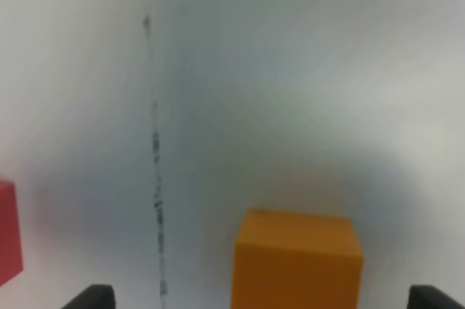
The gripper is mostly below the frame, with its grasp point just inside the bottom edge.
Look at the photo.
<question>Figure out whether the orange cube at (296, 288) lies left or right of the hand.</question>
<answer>right</answer>
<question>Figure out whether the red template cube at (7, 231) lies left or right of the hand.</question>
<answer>left</answer>
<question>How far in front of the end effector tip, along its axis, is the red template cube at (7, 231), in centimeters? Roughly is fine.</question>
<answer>roughly 6 cm</answer>
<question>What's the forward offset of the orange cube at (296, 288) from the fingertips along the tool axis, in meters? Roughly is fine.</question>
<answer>roughly 0.02 m</answer>
